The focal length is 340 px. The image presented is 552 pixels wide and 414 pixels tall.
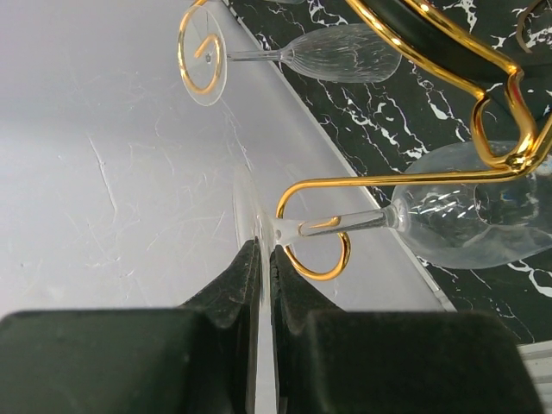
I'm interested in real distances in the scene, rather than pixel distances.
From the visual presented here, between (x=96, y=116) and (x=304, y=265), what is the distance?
32.3cm

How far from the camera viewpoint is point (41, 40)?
0.435 metres

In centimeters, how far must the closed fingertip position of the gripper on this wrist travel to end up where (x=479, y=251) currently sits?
10.8

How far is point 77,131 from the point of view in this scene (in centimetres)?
39.6

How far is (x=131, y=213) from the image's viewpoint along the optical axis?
37.7cm

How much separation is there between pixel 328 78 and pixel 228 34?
39.9cm

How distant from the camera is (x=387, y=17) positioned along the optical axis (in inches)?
5.42

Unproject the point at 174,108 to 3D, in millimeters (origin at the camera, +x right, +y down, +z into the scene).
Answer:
(-134, -143, 477)

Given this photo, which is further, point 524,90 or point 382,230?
point 382,230

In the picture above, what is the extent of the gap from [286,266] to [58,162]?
0.358 m

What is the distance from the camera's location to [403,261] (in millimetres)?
510

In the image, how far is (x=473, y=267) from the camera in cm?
17.3

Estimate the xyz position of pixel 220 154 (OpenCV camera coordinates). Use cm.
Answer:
(-6.9, -7.6, 47.2)

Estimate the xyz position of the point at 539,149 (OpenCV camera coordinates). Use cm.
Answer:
(8.4, -1.9, 10.4)

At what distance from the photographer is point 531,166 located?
106 mm

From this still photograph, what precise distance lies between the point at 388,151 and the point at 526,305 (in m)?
0.246

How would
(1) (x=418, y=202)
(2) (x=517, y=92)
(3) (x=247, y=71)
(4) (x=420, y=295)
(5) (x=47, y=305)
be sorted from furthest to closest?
(3) (x=247, y=71), (4) (x=420, y=295), (5) (x=47, y=305), (1) (x=418, y=202), (2) (x=517, y=92)

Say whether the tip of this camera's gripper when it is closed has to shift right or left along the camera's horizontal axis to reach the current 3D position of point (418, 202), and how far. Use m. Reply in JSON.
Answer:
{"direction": "right", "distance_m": 0.076}

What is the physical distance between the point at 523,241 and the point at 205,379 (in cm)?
17.9

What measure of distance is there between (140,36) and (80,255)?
36.2 centimetres

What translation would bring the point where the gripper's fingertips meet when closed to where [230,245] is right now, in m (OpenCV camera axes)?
(-0.045, 0.025, 0.262)

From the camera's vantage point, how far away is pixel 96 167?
15.13 inches

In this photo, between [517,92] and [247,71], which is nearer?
[517,92]

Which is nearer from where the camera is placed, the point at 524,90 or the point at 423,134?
the point at 524,90

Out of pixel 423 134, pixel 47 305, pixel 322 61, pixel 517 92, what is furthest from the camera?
pixel 423 134

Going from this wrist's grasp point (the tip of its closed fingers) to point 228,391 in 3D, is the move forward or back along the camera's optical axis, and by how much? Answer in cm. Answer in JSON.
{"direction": "back", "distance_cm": 9.1}

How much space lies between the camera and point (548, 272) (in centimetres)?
36.2
